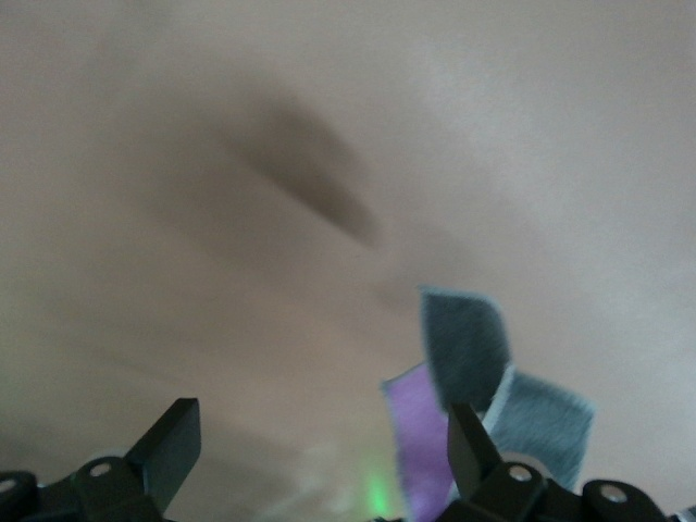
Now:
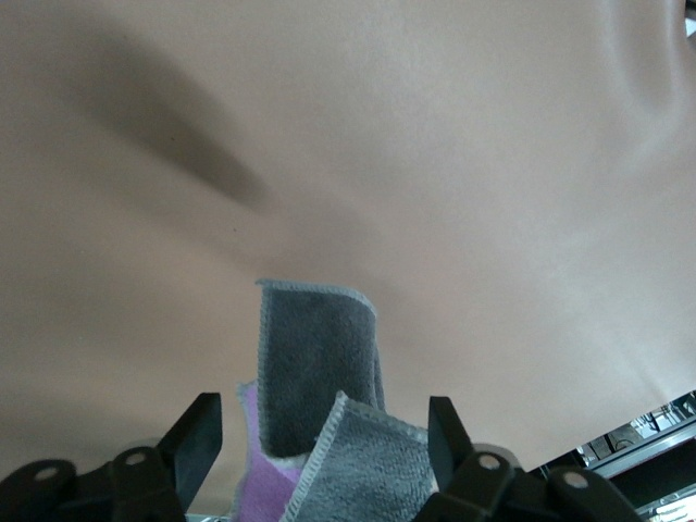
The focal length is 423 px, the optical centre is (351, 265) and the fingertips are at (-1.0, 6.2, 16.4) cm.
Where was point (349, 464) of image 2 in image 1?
[519, 421]
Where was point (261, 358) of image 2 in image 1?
[428, 349]
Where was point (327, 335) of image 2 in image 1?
[474, 331]
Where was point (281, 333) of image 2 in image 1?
[437, 328]
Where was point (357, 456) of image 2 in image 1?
[525, 414]
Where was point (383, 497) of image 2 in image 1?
[547, 451]
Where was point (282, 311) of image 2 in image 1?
[436, 311]
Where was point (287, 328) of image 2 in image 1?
[442, 325]
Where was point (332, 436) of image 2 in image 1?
[505, 397]
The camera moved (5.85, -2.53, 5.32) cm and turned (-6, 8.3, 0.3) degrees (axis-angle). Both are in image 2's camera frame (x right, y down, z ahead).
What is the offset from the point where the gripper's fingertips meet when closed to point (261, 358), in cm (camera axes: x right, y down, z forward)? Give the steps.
In image 1: (428, 349)
Lens distortion: small
Without the rotation = (428, 349) rotated by (6, -8.3, -0.3) degrees = (365, 302)
Parallax in x = 365 - 261 = 104 px
Pixels from centre = 365 - 351 = 14 px
Depth = (focal length * move right - pixels from centre * move ahead) / parallax = (423 * 5.85 - 14 * 5.32) / 104 = (2474.55 - 74.48) / 104 = 2400.07 / 104 = 23.1 cm
Right of the camera = (x - centre x) * depth / focal length = (261 - 351) * 23.1 / 423 = -4.9 cm
Down from the camera = (y - centre y) * depth / focal length = (358 - 265) * 23.1 / 423 = 5.1 cm
From the fingertips = (right, down, depth) - fingertips = (-4.9, 5.1, 23.1) - (-1.0, 6.2, 16.4) = (-3.9, -1.1, 6.7) cm
Between the fingers? no
